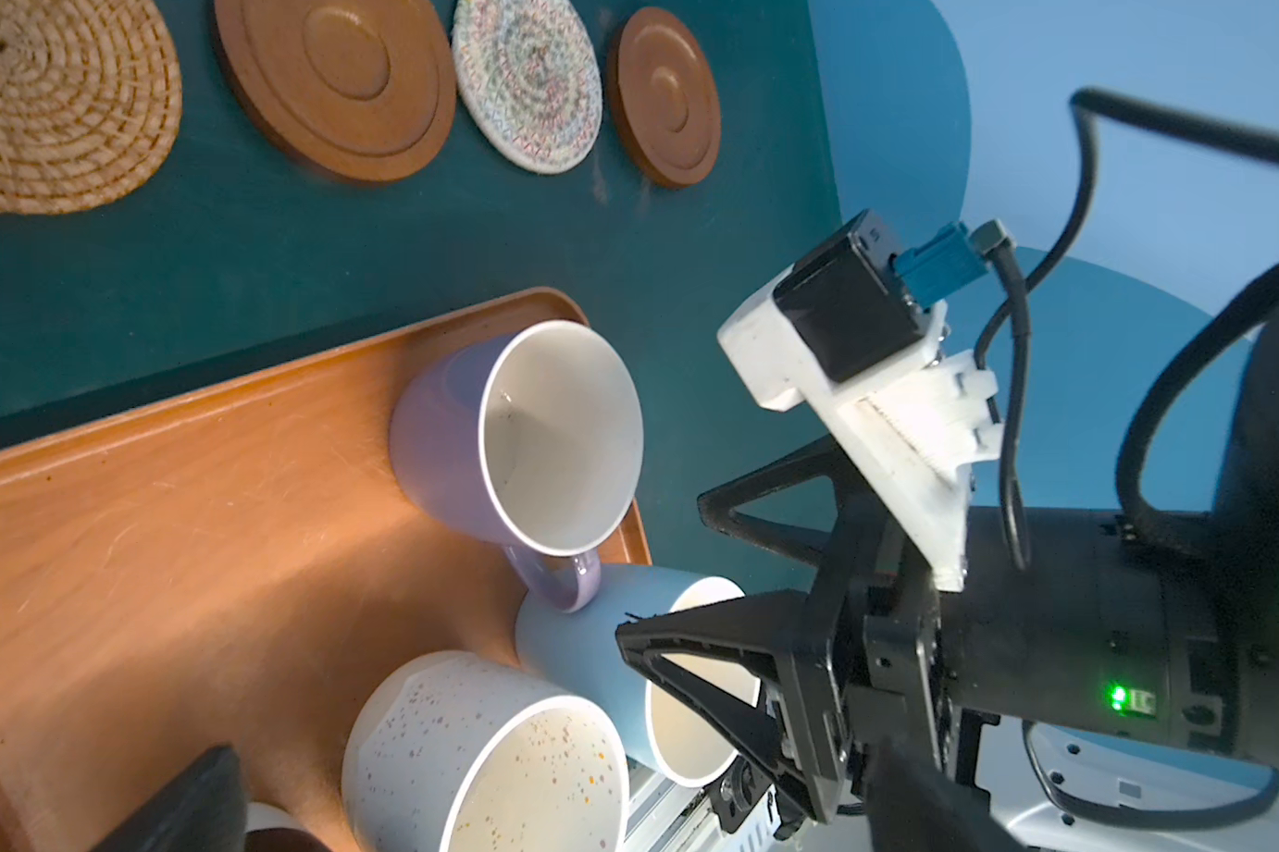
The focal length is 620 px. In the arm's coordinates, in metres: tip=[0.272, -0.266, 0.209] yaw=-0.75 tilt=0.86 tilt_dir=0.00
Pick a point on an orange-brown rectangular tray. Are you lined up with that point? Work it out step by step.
Orange-brown rectangular tray: at (167, 583)
Spot straight below the gripper: (221, 581)
Offset right in the image: about -0.018 m
Offset up in the image: about 0.002 m
Image right, in the arm's axes = (cos(yaw), sin(yaw)) = (cos(-0.75), sin(-0.75)) = (0.732, -0.682)
Image up, in the arm's axes = (-sin(yaw), cos(yaw)) = (0.682, 0.732)
Move = offset right * image right + offset up * image up = -0.018 * (0.732, -0.682) + 0.002 * (0.682, 0.732) = (-0.012, 0.014) m
Goal = tip + move = (0.272, -0.266) + (-0.012, 0.014) = (0.260, -0.252) m
Distance to move = sqrt((-0.012)^2 + 0.014^2) = 0.018 m
Lined up (within 0.02 m)? 0.018 < 0.02, so yes
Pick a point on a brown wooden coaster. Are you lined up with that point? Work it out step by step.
Brown wooden coaster: at (333, 43)
Spot straight below the gripper: (221, 581)
Offset right in the image: about 0.036 m
Offset up in the image: about 0.214 m
Image right, in the arm's axes = (cos(yaw), sin(yaw)) = (cos(-0.75), sin(-0.75)) = (0.732, -0.682)
Image up, in the arm's axes = (-sin(yaw), cos(yaw)) = (0.682, 0.732)
Move = offset right * image right + offset up * image up = 0.036 * (0.732, -0.682) + 0.214 * (0.682, 0.732) = (0.172, 0.132) m
Goal = tip + move = (0.272, -0.266) + (0.172, 0.132) = (0.444, -0.134) m
Distance to move = sqrt(0.172^2 + 0.132^2) = 0.217 m
Lined up (within 0.02 m)? 0.217 >= 0.02, so no
